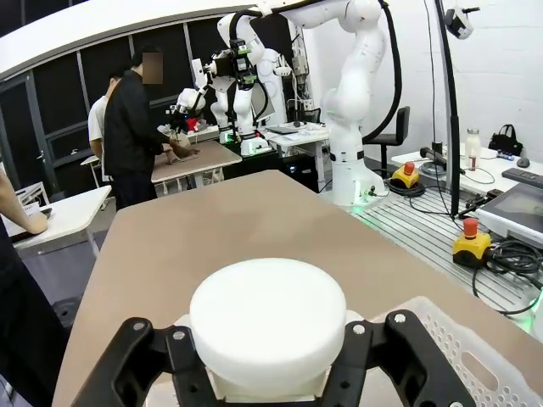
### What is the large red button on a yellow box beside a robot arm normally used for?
Stopping the machine in an emergency

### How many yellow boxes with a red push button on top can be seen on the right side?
Two

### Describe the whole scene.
A gripper with black jaws holds a round white object above a brown tabletop in a bright robotics lab. White robot arms stand on workbenches behind it, with cables and equipment on the benches to the right. On the left, people stand near other tables in front of dark window panels.

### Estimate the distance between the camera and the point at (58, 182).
4.3 m

